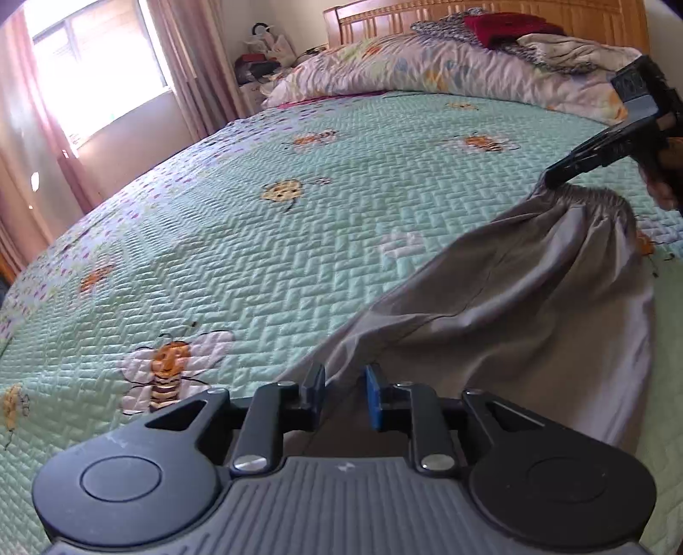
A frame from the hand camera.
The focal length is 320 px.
Tell me how far into the scene point (356, 465) sits, measured from the camera. Tell me briefly.
Answer: Around 0.061 m.
Between point (447, 280) and the grey gathered-waist garment @ (534, 308), what's the distance? Tell me briefly.
Answer: Best guess: 0.067 m.
If you measured from the camera, would the grey gathered-waist garment @ (534, 308) or point (116, 150) be closer? Answer in a sentence.
Answer: The grey gathered-waist garment @ (534, 308) is closest.
please estimate depth for point (201, 89)
Answer in a sentence.
Answer: I'd say 1.822 m.
How far apart, point to point, are point (93, 293) and point (116, 150)? Answer in a sentence.
Answer: The distance is about 1.956 m.
